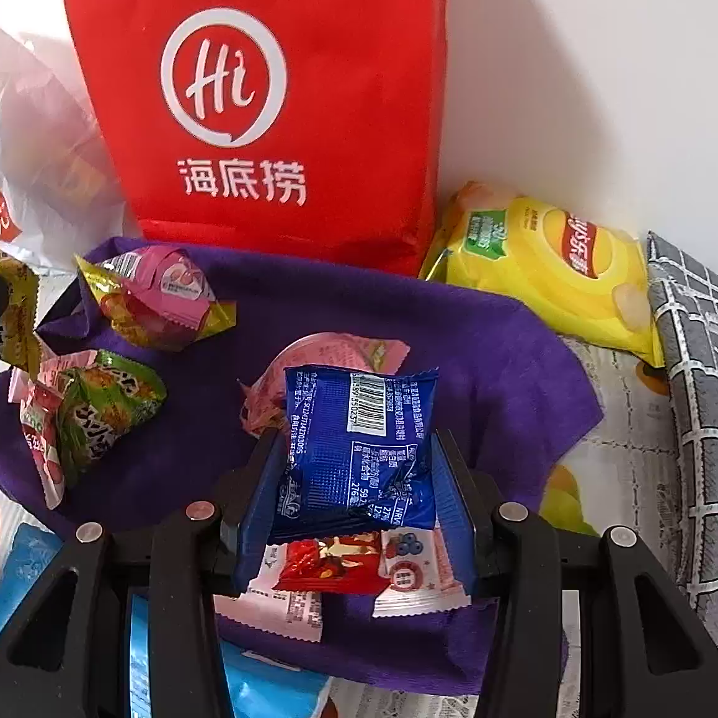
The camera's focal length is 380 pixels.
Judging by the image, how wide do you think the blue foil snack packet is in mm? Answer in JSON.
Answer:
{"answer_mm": 41}
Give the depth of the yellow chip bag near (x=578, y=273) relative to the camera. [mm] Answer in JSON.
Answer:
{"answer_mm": 225}
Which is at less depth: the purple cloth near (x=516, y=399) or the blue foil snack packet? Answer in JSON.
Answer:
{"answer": "blue foil snack packet"}
